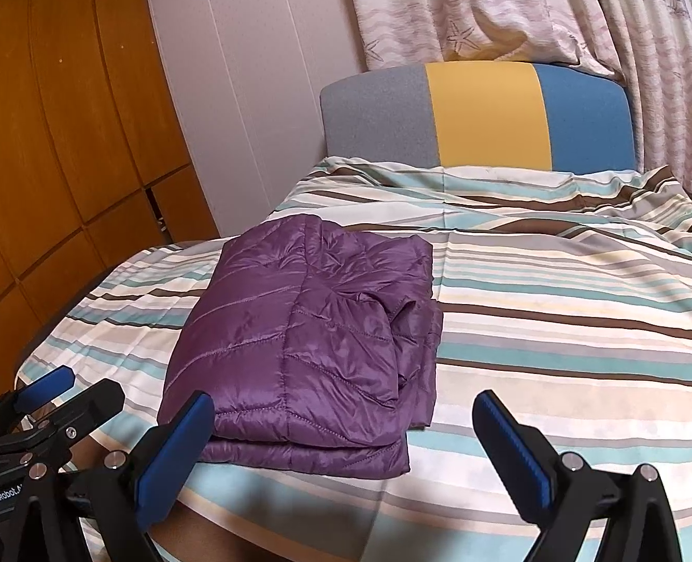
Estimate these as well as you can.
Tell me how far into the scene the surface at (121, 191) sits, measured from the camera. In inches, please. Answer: 47.5 inches.
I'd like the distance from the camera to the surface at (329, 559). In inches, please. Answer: 6.3 inches.
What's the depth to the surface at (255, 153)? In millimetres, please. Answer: 1523 millimetres.
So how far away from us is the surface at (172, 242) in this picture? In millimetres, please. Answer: 1550 millimetres.
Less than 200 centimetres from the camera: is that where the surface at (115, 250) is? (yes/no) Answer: Yes.
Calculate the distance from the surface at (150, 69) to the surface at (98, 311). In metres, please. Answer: 1.503 metres.
